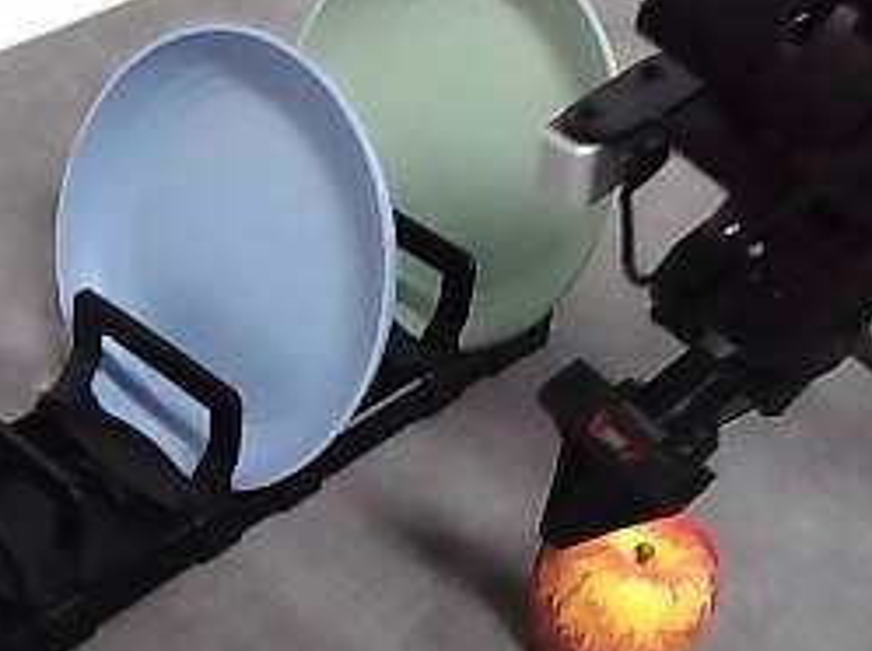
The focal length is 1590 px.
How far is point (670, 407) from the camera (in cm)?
55.7
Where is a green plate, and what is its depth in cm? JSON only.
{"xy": [460, 40], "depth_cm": 75.8}
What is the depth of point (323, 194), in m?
0.658
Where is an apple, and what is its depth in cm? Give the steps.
Location: (621, 600)
Edges: (529, 631), (716, 584)
Size in the image = √((716 - 529)² + (631 - 584)²) = 193 px
Real size ≈ 7.4 cm
Depth = focal length · real size / size in the image = 1590 · 7.4 / 193 = 61.0 cm
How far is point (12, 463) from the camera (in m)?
0.709
